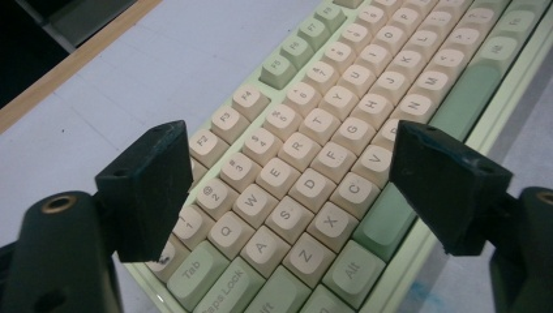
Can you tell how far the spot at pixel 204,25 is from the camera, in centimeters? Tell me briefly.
From the viewpoint of this photo, the spot at pixel 204,25 is 29.9 centimeters away.
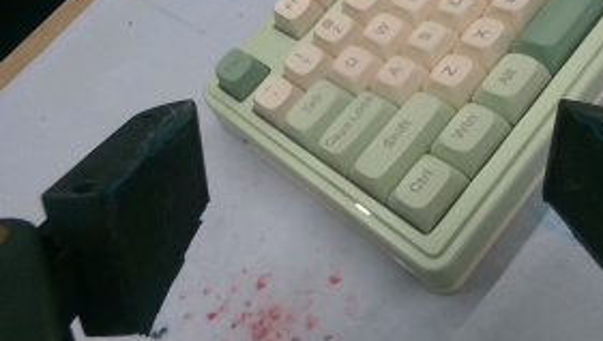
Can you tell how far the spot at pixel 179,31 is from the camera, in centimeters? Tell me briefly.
From the viewpoint of this photo, the spot at pixel 179,31 is 31.4 centimeters away.
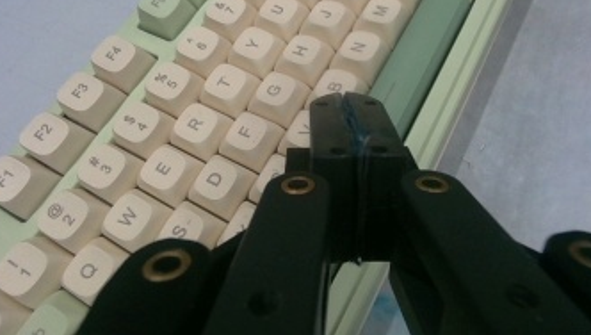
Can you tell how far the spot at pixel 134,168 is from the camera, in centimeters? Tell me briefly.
From the viewpoint of this photo, the spot at pixel 134,168 is 13.6 centimeters away.
